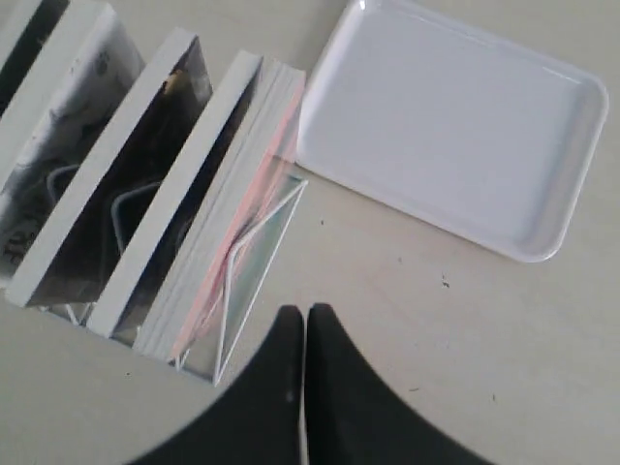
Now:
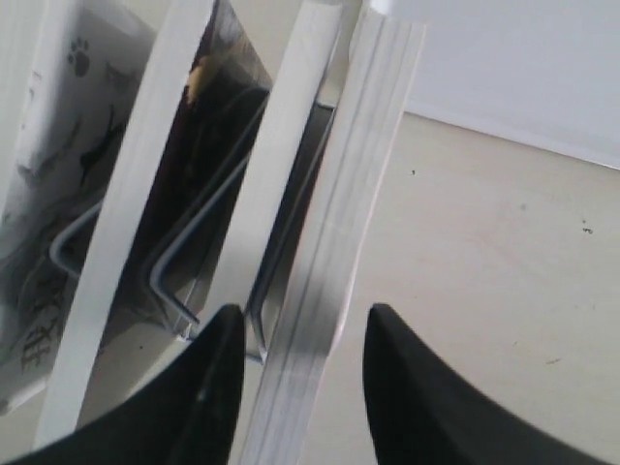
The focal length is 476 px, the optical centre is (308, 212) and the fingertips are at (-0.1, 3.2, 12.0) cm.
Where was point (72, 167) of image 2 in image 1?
[77, 129]
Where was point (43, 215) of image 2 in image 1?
[51, 151]
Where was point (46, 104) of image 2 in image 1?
[76, 80]
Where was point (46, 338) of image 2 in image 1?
[23, 246]
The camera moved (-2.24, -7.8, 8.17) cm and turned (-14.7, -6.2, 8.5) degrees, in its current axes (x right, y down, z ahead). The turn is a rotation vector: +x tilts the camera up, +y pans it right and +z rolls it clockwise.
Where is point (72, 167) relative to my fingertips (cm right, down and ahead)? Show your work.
Match in image 1: (77, 129)
Lens distortion: small
Without the rotation = (77, 129) rotated by (14.7, 6.2, -8.5) degrees = (105, 36)
Parallax in y = 36 − 167 = -131 px
Pixels from centre = 36 − 212 = -176 px
Depth = (focal length × move down − pixels from centre × move ahead) / parallax = (476 × (-7.8) − (-176) × 8.17) / (-131) = (-3712.8 − (-1437.92)) / (-131) = -2274.88 / (-131) = 17.4 cm
Right of the camera = (x − centre x) × depth / focal length = (72 − 308) × 17.4 / 476 = -8.6 cm
Down from the camera = (y − centre y) × depth / focal length = (167 − 212) × 17.4 / 476 = -1.6 cm
Offset = (right, down, depth) − fingertips = (-8.6, -1.6, 17.4) − (-0.1, 3.2, 12.0) = (-8.5, -4.8, 5.4) cm
Between the fingers? no
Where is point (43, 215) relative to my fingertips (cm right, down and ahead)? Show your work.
Match in image 1: (51, 151)
Lens distortion: small
Without the rotation = (51, 151) rotated by (14.7, 6.2, -8.5) degrees = (87, 63)
Parallax in y = 63 − 215 = -152 px
Pixels from centre = 63 − 212 = -149 px
Depth = (focal length × move down − pixels from centre × move ahead) / parallax = (476 × (-7.8) − (-149) × 8.17) / (-152) = (-3712.8 − (-1217.33)) / (-152) = -2495.47 / (-152) = 16.4 cm
Right of the camera = (x − centre x) × depth / focal length = (43 − 308) × 16.4 / 476 = -9.1 cm
Down from the camera = (y − centre y) × depth / focal length = (215 − 212) × 16.4 / 476 = 0.1 cm
Offset = (right, down, depth) − fingertips = (-9.1, 0.1, 16.4) − (-0.1, 3.2, 12.0) = (-9.0, -3.1, 4.4) cm
Between the fingers? no
